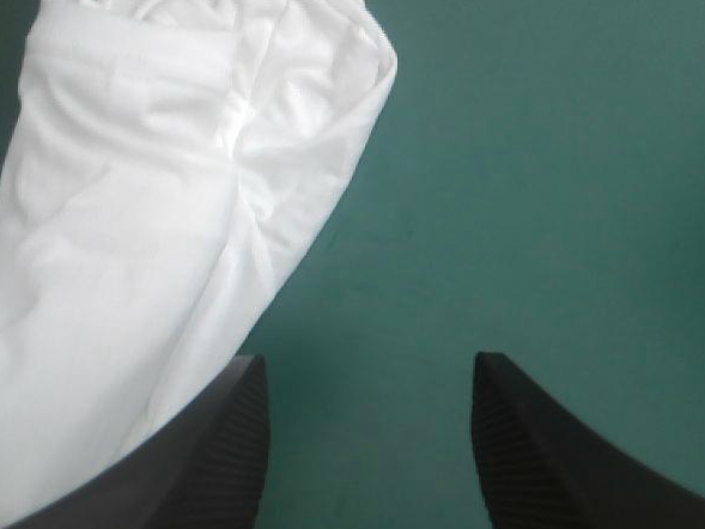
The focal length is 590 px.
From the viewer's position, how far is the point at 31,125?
0.255 meters

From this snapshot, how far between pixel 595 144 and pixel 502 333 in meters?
0.113

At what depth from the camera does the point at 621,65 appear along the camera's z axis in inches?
12.44

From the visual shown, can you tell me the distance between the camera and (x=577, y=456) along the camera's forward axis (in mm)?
81

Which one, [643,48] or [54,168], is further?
[643,48]

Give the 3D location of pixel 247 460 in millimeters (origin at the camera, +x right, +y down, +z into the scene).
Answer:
(-18, 34, 105)

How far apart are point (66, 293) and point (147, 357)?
0.042 meters

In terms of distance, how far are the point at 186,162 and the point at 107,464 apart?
0.433 feet

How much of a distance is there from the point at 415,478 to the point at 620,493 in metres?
0.215

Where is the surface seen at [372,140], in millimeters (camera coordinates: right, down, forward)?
(10, -61, 287)

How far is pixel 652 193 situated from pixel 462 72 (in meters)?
0.120

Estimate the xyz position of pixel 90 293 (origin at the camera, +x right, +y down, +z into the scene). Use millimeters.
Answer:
(-109, 12, 250)

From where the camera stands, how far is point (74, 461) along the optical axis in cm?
24.5

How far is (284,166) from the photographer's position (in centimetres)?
27.1

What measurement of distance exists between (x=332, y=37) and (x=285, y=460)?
0.646 ft

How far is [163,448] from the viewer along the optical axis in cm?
8.6

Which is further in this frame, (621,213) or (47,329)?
(621,213)

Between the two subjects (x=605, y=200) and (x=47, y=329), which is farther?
(x=605, y=200)

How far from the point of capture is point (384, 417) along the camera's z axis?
27.5 centimetres

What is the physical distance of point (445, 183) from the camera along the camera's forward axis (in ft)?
0.957

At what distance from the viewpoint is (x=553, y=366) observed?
0.292 metres
